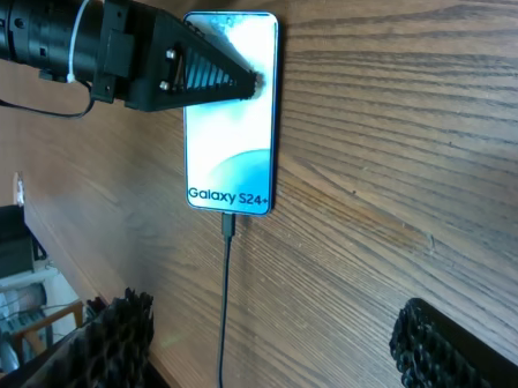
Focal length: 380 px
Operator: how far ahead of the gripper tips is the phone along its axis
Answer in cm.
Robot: Close to 22.6cm.
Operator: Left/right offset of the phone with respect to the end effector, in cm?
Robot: For the phone: 4.4cm left.
